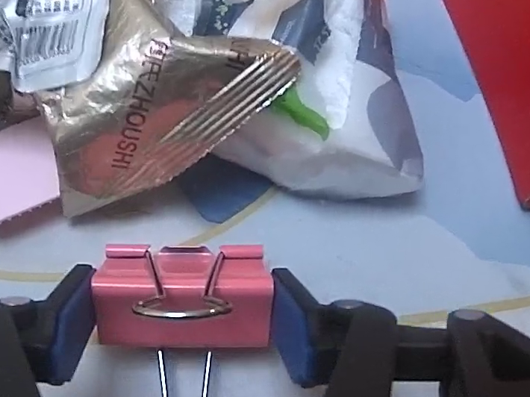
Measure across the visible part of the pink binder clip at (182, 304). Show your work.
Physical span: about 2.7 cm
Opposite edges: (182, 247), (182, 349)
Span in the image = 349 - 247 = 102 px
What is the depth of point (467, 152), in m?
0.212
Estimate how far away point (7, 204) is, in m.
0.190
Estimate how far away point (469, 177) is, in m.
0.204
